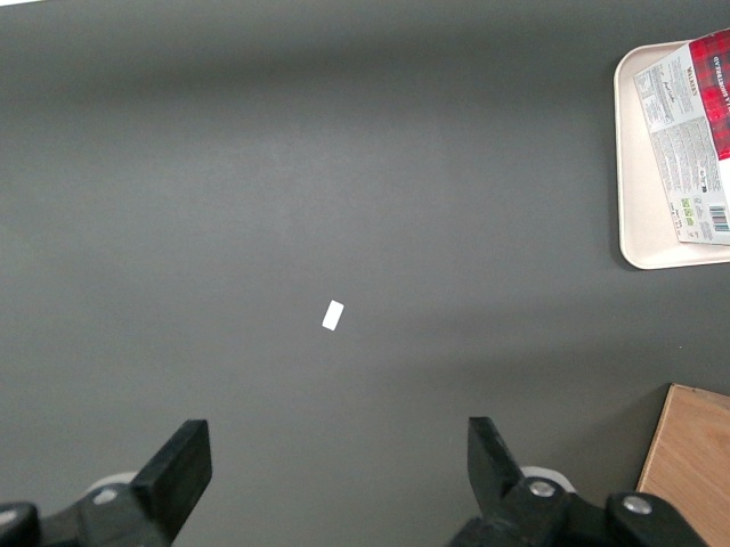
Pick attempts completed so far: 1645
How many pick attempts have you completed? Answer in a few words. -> 1645 pick attempts.
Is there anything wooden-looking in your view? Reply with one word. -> Yes
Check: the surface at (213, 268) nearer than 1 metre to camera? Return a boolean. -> True
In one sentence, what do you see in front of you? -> I see a grey surface with a small white scrap near the middle, a printed box on a pale tray at the upper right, a wooden object at the lower right, and my two black gripper fingers at the bottom.
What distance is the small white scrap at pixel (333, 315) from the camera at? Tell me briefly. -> Somewhere near 0.563 metres.
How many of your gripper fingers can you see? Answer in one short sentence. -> I can see two gripper fingers.
